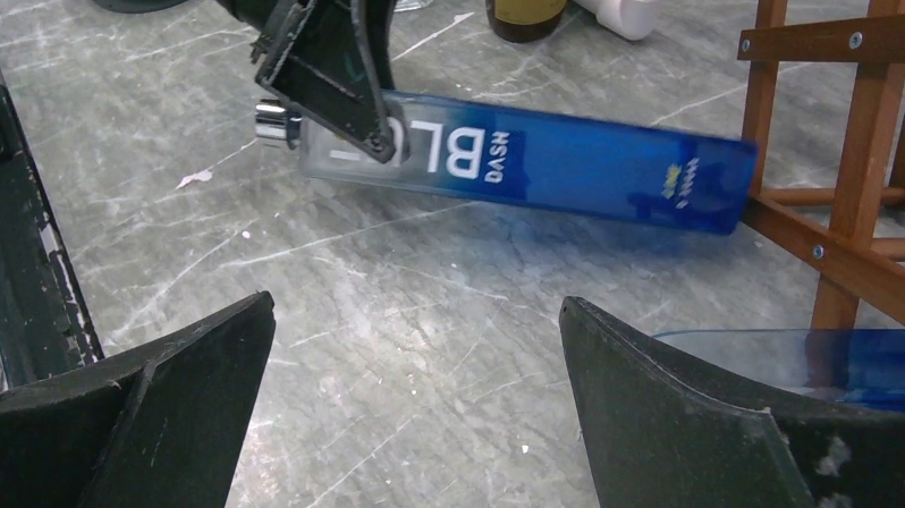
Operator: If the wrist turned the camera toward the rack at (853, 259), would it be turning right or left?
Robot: right
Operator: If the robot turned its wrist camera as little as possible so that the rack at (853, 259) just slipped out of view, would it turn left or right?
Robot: left
